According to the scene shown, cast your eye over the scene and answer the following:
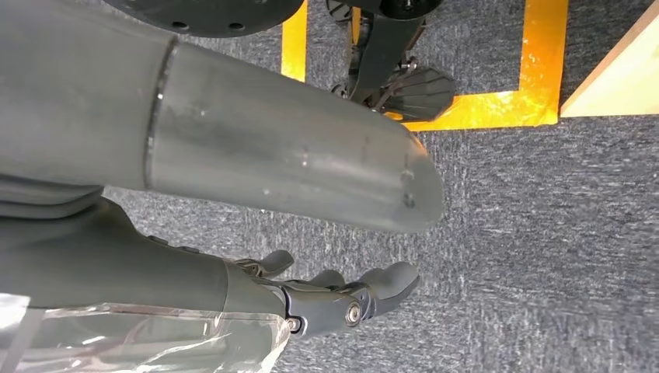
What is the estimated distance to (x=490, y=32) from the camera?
584 millimetres

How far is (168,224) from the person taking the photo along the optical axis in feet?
2.954

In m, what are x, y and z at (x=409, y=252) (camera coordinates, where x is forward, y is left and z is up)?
(0.639, -0.154, -0.118)

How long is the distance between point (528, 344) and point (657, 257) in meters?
0.229

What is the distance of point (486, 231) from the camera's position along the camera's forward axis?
0.584 meters

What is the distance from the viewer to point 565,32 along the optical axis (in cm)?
53.8

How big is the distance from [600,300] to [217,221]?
773mm

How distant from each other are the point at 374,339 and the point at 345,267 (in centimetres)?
15.1

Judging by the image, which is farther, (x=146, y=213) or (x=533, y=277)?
(x=146, y=213)

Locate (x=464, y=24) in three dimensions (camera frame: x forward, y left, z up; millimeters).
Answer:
(602, -246, 302)

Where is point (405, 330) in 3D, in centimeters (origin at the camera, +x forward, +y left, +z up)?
(64.1, -14.8, -26.9)

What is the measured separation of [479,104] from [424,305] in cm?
38.0

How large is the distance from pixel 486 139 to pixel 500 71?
0.389ft

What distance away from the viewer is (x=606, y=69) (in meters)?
0.345

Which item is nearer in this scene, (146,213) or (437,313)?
(437,313)

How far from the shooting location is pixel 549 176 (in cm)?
54.5

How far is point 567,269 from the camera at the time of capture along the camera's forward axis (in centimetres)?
53.3

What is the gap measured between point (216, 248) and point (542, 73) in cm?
77.2

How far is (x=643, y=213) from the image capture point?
496 mm

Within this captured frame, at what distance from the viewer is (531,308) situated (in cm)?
55.3

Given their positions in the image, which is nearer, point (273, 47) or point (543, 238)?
point (543, 238)
